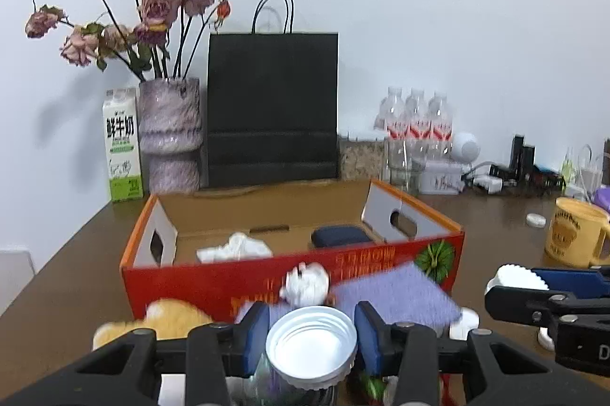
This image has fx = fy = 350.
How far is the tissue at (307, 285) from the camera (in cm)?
25.7
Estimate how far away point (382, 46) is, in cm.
73.9
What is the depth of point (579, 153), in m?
0.935
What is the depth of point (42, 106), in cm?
64.1
